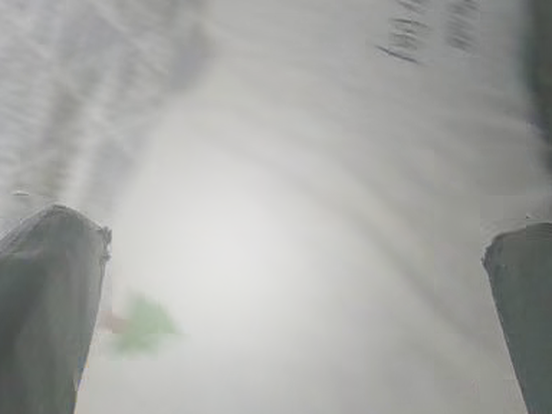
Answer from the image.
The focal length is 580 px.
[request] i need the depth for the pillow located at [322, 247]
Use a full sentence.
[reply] In this image, the depth of the pillow located at [322, 247] is roughly 12.3 inches.
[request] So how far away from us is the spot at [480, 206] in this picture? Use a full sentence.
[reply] The distance between the lens and the spot at [480, 206] is 13.5 inches.
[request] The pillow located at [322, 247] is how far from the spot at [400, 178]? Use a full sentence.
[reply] The pillow located at [322, 247] lies at a distance from the spot at [400, 178] of about 2.6 inches.
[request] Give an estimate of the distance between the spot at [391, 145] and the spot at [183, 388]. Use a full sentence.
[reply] The 3D distance between the spot at [391, 145] and the spot at [183, 388] comes to 7.3 inches.
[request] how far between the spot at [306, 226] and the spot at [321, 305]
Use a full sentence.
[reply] A straight line from the spot at [306, 226] to the spot at [321, 305] would be 1.8 inches long.
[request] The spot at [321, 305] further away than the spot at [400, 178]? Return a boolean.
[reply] false
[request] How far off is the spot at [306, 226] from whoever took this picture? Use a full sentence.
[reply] The spot at [306, 226] lies at roughly 12.7 inches from the camera.
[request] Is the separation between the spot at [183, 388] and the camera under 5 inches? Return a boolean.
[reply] false
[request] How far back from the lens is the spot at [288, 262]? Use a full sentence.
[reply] From where the picture was taken, the spot at [288, 262] is about 12.2 inches away.
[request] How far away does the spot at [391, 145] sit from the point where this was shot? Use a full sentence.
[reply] As far as I can tell, the spot at [391, 145] is 14.0 inches from the camera.
